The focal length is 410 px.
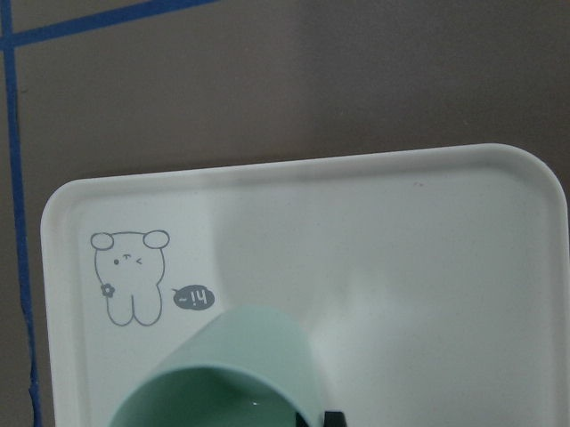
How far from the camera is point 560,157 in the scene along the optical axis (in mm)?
206

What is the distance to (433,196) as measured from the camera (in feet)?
0.722

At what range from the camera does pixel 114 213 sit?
0.274 metres

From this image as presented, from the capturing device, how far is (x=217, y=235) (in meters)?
0.255

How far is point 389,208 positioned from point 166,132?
0.484ft

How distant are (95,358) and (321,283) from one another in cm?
16.9

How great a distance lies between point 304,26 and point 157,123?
4.33 inches

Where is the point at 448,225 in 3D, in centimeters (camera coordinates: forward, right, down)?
(21.9, 8.7, 0.7)

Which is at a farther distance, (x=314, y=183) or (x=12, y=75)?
(x=12, y=75)

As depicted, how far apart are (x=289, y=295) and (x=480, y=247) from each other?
0.108m

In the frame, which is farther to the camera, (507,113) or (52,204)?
(52,204)

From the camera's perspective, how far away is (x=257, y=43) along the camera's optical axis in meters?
0.246

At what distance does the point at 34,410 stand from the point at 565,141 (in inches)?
15.22

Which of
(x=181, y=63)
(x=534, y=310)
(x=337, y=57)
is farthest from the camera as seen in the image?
(x=181, y=63)

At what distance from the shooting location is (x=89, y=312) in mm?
282

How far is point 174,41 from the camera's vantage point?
0.855 ft

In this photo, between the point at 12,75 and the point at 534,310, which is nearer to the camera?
the point at 534,310

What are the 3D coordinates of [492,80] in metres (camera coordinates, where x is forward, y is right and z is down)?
(0.213, 0.108, -0.069)

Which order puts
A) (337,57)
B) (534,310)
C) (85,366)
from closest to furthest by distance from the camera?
(534,310) < (337,57) < (85,366)

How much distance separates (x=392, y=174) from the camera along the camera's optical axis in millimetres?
225

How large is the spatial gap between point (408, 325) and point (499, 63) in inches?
5.77

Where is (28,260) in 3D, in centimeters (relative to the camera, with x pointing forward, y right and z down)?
(29.8, -18.6, 3.5)

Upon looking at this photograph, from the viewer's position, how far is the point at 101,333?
11.03 inches
